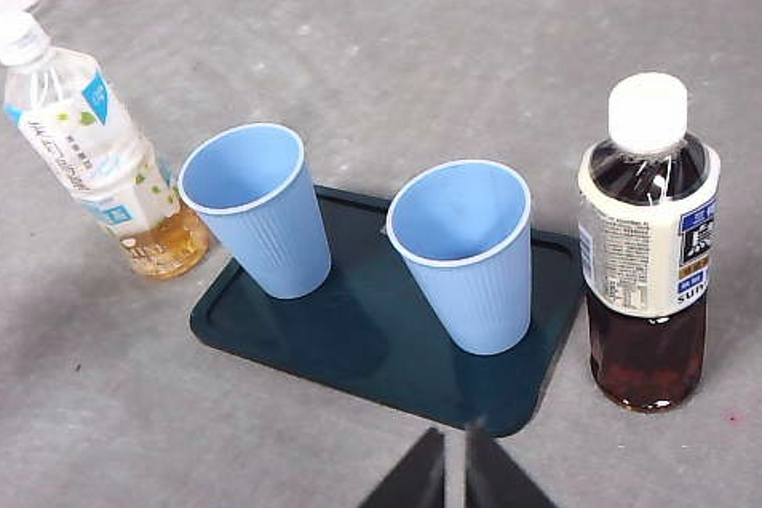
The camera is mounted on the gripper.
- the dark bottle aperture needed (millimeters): 60
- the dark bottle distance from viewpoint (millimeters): 315
